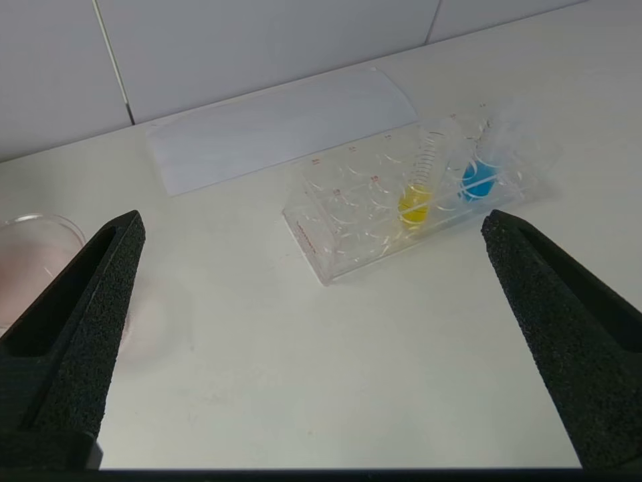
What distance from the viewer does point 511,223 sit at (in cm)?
11.6

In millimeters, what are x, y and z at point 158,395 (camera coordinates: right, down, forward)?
(-126, 119, 321)

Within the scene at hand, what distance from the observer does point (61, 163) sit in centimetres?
42.2

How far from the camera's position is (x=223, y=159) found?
1.467 feet

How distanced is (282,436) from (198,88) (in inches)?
14.52

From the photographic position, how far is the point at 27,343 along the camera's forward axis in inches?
2.81

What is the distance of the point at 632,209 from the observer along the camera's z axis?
0.48 meters

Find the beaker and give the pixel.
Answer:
[17, 277]

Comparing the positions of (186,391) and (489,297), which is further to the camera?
(489,297)

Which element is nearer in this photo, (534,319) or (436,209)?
(534,319)

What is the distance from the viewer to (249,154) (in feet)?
1.49

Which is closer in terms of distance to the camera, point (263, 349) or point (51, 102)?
point (263, 349)

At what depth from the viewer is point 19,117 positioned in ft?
1.28

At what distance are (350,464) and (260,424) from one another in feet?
0.23

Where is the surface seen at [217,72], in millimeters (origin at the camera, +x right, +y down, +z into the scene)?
(-115, -187, 468)

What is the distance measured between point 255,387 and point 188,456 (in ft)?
0.22

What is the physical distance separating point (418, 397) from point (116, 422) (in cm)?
23.3

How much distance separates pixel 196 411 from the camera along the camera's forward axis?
0.32m
